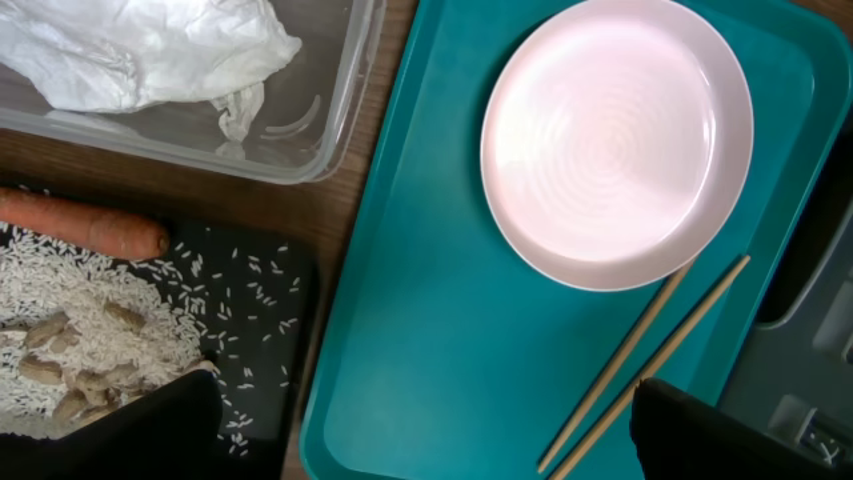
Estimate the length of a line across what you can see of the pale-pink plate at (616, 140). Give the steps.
Actual span ≈ 18.4 cm
Edge pixels: (481, 146), (752, 146)
Apparent span = 752 − 481 = 271 px
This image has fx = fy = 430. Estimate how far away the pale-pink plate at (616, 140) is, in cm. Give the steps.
Distance = focal length × actual span / apparent span = 430 × 18.4 / 271 = 29.2 cm
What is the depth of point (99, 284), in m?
0.27
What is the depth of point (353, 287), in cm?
29.2
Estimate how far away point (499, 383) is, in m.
0.32
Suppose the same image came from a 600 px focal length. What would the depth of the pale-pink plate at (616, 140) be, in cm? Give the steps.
Distance = focal length × actual span / apparent span = 600 × 18.4 / 271 = 40.7 cm
